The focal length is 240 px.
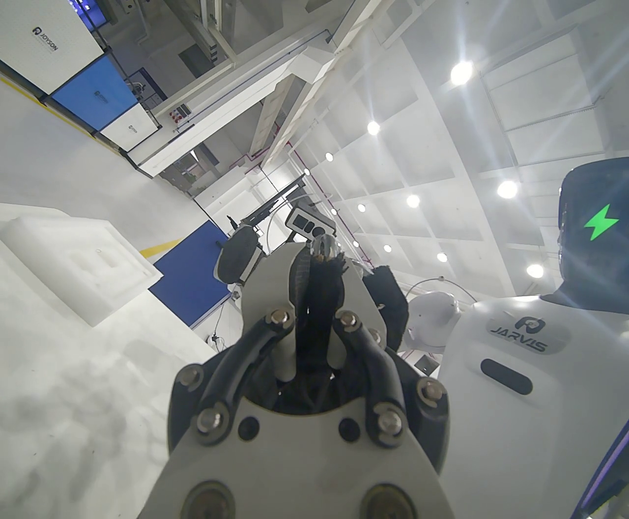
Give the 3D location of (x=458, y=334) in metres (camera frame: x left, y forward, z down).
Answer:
(-0.276, 0.401, 0.124)

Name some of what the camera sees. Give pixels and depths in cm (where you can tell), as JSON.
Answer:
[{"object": "silver lock", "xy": [323, 245], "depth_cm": 12.5}, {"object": "black cable", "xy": [319, 304]}]

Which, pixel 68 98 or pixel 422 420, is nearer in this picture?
pixel 422 420

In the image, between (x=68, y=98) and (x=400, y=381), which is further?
(x=68, y=98)

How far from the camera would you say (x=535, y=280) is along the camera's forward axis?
3.431 metres

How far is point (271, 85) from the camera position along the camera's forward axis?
14.056 ft

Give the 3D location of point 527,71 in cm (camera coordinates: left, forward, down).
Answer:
(-226.0, 206.9, -191.7)

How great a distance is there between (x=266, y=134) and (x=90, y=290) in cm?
753.2

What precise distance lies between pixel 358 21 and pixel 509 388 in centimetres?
425.4

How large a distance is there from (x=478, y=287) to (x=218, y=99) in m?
6.009

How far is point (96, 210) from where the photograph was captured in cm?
209.5

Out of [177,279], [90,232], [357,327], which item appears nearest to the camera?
[357,327]

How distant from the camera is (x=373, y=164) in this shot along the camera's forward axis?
4.805 m

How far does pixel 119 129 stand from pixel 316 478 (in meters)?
5.172

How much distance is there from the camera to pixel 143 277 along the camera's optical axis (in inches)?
22.03

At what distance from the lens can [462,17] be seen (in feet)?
7.143

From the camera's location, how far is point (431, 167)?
3723 millimetres

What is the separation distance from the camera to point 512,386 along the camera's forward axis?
28.9 centimetres
